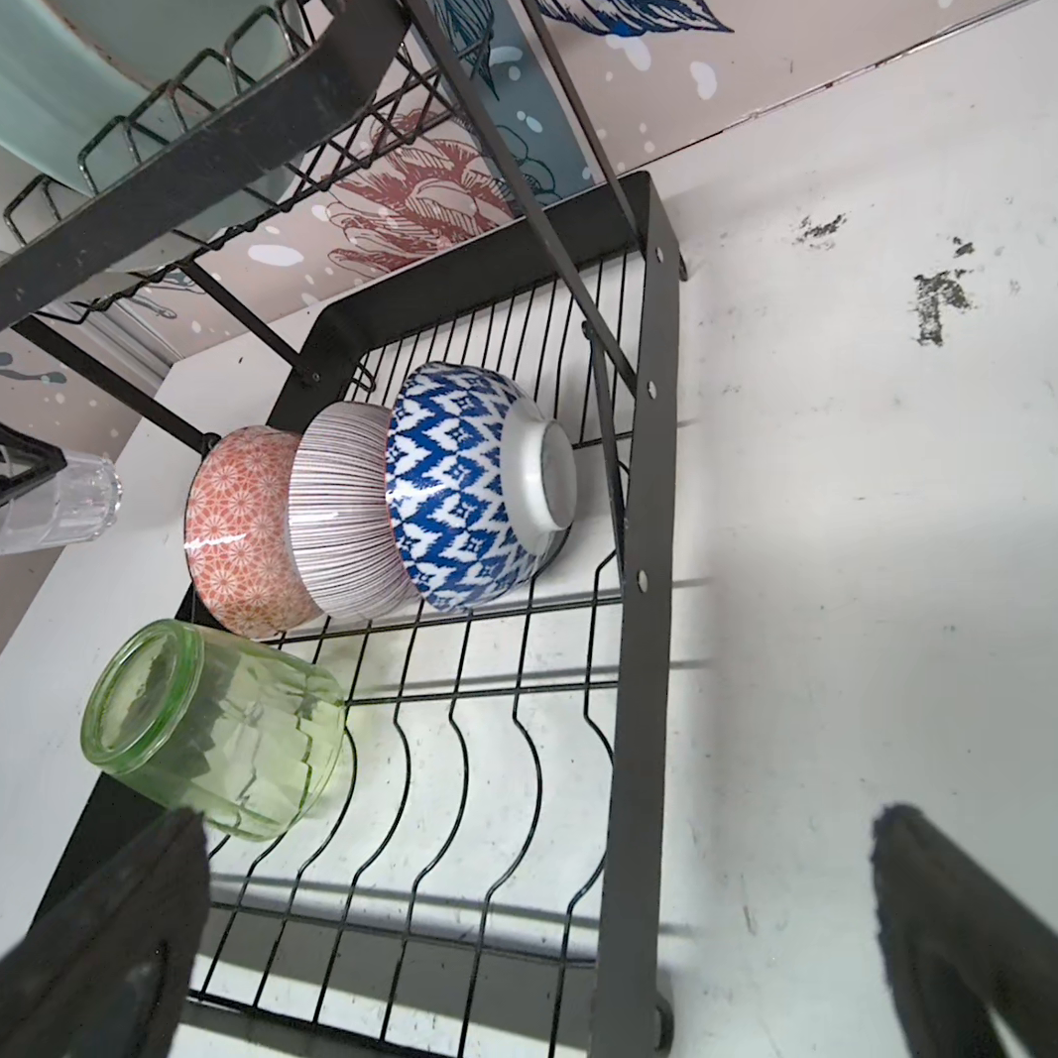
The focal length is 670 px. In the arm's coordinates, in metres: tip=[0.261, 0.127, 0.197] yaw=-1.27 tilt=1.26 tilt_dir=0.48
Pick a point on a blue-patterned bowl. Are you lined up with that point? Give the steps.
Blue-patterned bowl: pixel (481, 477)
Going straight down, the gripper lands at: (828, 988)
Offset right in the picture ≈ -0.074 m
Offset up in the picture ≈ 0.158 m
Picture right, in the arm's axes = (cos(yaw), sin(yaw)) = (cos(-1.27), sin(-1.27)) = (0.296, -0.955)
Picture up, in the arm's axes = (-sin(yaw), cos(yaw)) = (0.955, 0.296)
Move = offset right × picture right + offset up × picture up = -0.074 × (0.296, -0.955) + 0.158 × (0.955, 0.296) = (0.129, 0.117) m
Goal = tip + move = (0.261, 0.127) + (0.129, 0.117) = (0.390, 0.244) m
Distance to move = √(0.129² + 0.117²) = 0.174 m
Lined up (within 0.02 m)? 0.174 ≥ 0.02, so no
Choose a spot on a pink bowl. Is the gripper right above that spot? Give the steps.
Pink bowl: pixel (250, 588)
Going straight down, the gripper lands at: (828, 988)
Offset right in the picture ≈ -0.227 m
Offset up in the picture ≈ 0.165 m
Picture right, in the arm's axes = (cos(yaw), sin(yaw)) = (cos(-1.27), sin(-1.27)) = (0.296, -0.955)
Picture up, in the arm's axes = (-sin(yaw), cos(yaw)) = (0.955, 0.296)
Move = offset right × picture right + offset up × picture up = -0.227 × (0.296, -0.955) + 0.165 × (0.955, 0.296) = (0.090, 0.266) m
Goal = tip + move = (0.261, 0.127) + (0.090, 0.266) = (0.351, 0.393) m
Distance to move = √(0.090² + 0.266²) = 0.281 m
Lined up (within 0.02 m)? 0.281 ≥ 0.02, so no
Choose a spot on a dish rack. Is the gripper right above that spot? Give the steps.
Dish rack: pixel (455, 969)
Going straight down, the gripper lands at: (828, 988)
Offset right in the picture ≈ -0.135 m
Offset up in the picture ≈ 0.013 m
Picture right, in the arm's axes = (cos(yaw), sin(yaw)) = (cos(-1.27), sin(-1.27)) = (0.296, -0.955)
Picture up, in the arm's axes = (-sin(yaw), cos(yaw)) = (0.955, 0.296)
Move = offset right × picture right + offset up × picture up = -0.135 × (0.296, -0.955) + 0.013 × (0.955, 0.296) = (-0.028, 0.133) m
Goal = tip + move = (0.261, 0.127) + (-0.028, 0.133) = (0.233, 0.260) m
Distance to move = √((-0.028)² + 0.133²) = 0.136 m
Lined up (within 0.02 m)? 0.136 ≥ 0.02, so no
